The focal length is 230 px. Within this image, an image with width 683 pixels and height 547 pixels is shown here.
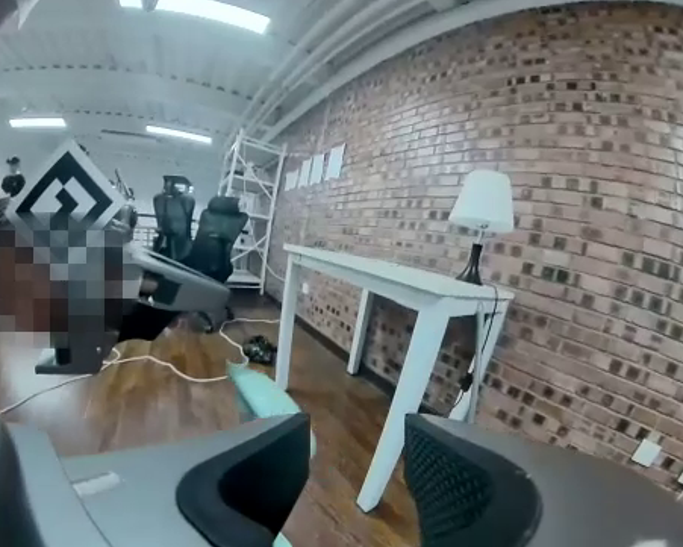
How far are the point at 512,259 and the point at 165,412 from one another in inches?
64.29

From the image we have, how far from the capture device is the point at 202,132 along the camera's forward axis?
4270mm

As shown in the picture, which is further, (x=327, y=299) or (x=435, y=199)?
(x=327, y=299)

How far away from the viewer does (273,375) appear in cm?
124.5

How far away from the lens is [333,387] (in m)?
1.24

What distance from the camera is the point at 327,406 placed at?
1.05 metres

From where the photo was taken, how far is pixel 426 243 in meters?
1.15

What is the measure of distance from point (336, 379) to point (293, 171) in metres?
2.32

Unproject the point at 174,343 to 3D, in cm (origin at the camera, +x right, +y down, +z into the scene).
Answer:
(-117.7, 45.4, 137.1)

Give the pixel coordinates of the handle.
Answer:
(259, 396)

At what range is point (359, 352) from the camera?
1.40m

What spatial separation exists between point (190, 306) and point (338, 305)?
4.993ft

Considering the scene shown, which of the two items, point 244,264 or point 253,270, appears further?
point 244,264

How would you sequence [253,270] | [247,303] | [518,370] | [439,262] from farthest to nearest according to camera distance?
1. [253,270]
2. [247,303]
3. [439,262]
4. [518,370]

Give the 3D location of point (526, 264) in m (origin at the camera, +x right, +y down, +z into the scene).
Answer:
(0.728, -0.056, 0.754)

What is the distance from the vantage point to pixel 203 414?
83.1 cm

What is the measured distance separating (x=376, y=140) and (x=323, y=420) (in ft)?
5.79

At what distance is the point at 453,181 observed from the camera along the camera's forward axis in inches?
41.11
